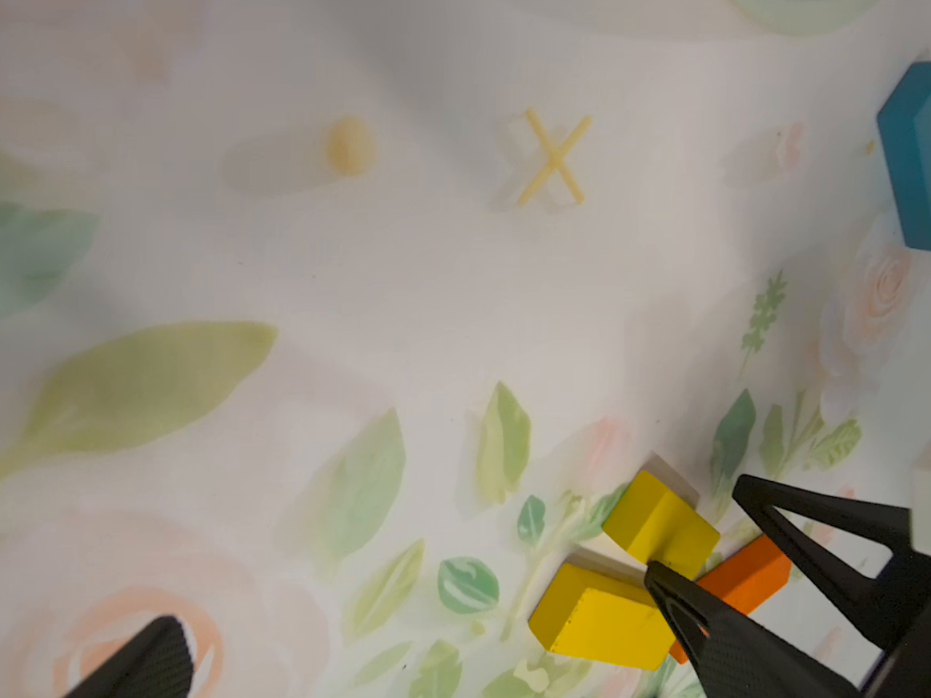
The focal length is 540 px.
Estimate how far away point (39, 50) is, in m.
0.10
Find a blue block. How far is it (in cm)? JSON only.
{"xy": [920, 114], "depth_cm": 22.5}
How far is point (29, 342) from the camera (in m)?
0.11
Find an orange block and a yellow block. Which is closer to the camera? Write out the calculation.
Orange block: pixel (750, 577), depth ≈ 28.1 cm
Yellow block: pixel (595, 617), depth ≈ 21.9 cm
Depths: 21.9 < 28.1
Closer to the camera: yellow block
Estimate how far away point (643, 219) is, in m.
0.18
